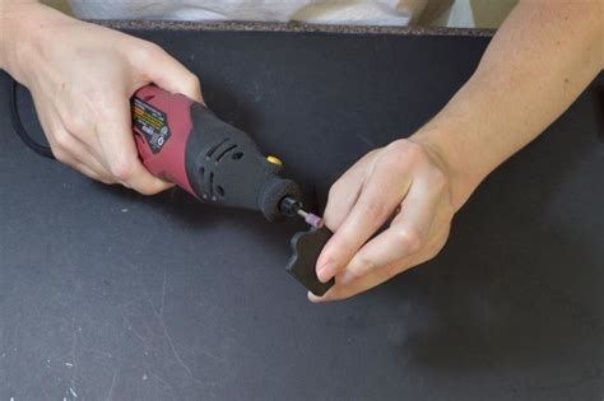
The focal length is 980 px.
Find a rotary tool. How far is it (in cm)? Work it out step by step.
Pixel: (215, 167)
Opposite edges: (14, 83), (328, 238)
Size in pixels = √((328 - 14)² + (238 - 83)²) = 350 px
Real size ≈ 22.5 cm
Depth = focal length × real size / size in pixels = 980 × 22.5 / 350 = 63.0 cm
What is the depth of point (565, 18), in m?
0.693
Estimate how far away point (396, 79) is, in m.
0.792
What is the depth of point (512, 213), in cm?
74.4
